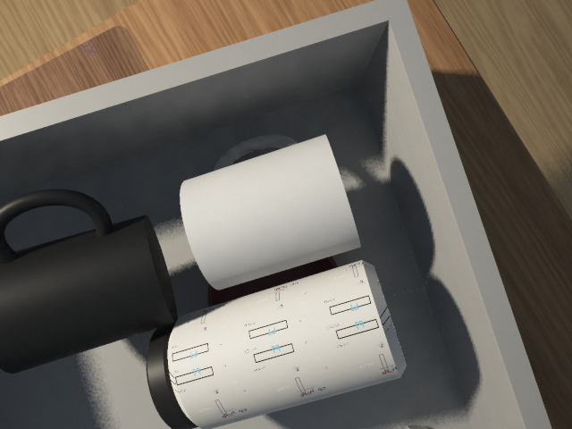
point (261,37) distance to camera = 28.0 centimeters
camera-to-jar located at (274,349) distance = 28.0 centimeters
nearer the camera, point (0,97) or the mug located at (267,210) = the mug located at (267,210)
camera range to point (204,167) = 39.4 centimeters
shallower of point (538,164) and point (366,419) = point (366,419)
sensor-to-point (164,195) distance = 39.3 centimeters
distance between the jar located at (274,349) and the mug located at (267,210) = 8.1 centimeters
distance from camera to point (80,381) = 38.4 centimeters
